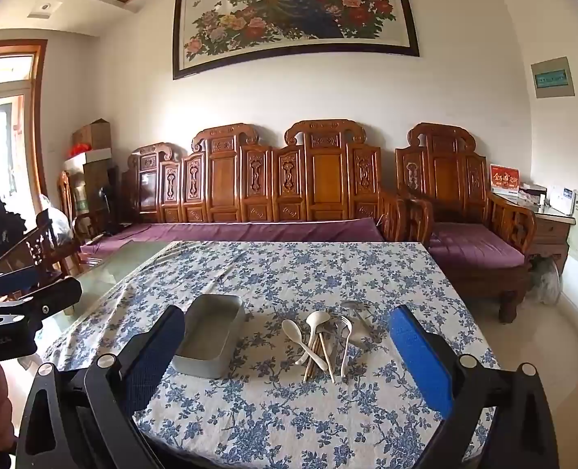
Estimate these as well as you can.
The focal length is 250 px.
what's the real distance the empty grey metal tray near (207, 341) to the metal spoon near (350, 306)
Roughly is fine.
0.3 meters or so.
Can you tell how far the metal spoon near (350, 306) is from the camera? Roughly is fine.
It's roughly 0.6 meters from the lens.
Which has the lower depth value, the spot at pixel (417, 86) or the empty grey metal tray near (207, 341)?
The empty grey metal tray near (207, 341) is the nearer one.
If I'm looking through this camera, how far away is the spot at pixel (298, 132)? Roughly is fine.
About 1.5 meters.
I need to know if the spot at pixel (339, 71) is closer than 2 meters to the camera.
yes
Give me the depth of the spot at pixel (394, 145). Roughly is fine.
Roughly 1.5 meters from the viewpoint.
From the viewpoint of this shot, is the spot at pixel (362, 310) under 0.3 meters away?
no
